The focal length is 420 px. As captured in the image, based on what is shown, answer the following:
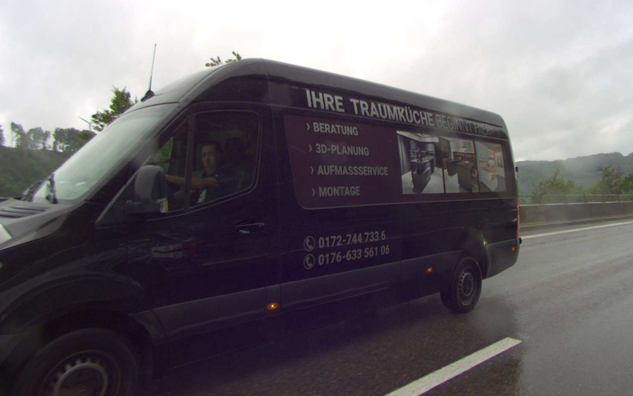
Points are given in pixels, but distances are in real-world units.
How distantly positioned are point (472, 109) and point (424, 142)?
1226 mm

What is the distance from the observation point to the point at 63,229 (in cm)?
255

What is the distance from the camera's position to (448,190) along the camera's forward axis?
488cm

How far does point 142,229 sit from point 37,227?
0.63 metres

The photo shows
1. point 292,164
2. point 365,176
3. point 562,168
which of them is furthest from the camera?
point 562,168

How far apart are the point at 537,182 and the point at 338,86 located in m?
47.8

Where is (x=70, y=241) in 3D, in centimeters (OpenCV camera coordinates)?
(-145, 25, 246)

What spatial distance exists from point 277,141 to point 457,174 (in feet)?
8.14

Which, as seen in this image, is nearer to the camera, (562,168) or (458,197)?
(458,197)

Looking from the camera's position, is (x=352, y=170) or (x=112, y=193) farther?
(x=352, y=170)

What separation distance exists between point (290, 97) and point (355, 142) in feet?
2.82

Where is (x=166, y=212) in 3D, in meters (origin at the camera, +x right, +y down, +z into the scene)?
(-1.00, 0.09, 2.79)

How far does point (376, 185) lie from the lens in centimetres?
409

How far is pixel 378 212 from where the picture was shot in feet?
13.1

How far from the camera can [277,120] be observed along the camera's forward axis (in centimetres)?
343

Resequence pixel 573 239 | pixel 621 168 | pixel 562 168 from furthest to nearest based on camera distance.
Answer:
pixel 621 168, pixel 562 168, pixel 573 239

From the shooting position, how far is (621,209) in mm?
23577

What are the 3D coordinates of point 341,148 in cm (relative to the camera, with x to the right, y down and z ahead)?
(23, -43, 382)

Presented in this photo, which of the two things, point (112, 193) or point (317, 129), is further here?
point (317, 129)

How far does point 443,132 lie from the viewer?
16.3 ft

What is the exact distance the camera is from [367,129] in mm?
4102

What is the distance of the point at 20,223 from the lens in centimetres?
276

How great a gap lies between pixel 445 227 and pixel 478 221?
893mm
